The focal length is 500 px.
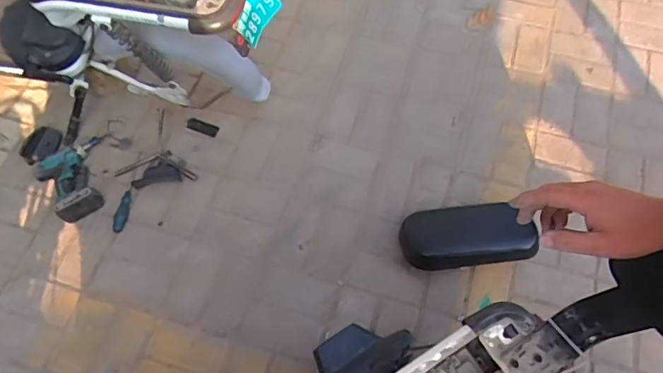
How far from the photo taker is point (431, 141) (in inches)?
51.50

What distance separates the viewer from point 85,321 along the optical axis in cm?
117.0

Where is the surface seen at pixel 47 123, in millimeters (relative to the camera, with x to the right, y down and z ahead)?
(-797, -175, 1389)

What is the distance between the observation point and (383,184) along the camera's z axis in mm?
1273

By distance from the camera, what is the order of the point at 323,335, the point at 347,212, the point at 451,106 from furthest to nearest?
the point at 451,106 → the point at 347,212 → the point at 323,335

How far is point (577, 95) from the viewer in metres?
1.416

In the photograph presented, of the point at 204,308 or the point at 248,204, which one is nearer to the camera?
the point at 204,308

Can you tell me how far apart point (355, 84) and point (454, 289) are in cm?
62.8

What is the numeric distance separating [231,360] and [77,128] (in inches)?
29.36

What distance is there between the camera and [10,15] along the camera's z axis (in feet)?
3.891

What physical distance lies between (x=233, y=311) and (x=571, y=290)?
0.800 meters

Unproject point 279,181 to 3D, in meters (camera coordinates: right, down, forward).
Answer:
(-0.138, -0.014, 1.314)

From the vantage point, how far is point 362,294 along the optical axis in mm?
1193

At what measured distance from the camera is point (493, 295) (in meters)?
1.198

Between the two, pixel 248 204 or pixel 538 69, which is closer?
pixel 248 204

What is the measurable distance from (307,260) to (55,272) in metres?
0.619

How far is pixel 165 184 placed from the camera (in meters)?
1.295

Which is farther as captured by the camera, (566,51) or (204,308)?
(566,51)

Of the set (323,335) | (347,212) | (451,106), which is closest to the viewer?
(323,335)

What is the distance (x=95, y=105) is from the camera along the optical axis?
4.732 feet

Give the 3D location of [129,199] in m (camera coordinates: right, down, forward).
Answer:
(-0.518, 0.034, 1.271)

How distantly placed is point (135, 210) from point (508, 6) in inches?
48.48

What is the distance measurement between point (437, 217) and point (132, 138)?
0.844 m
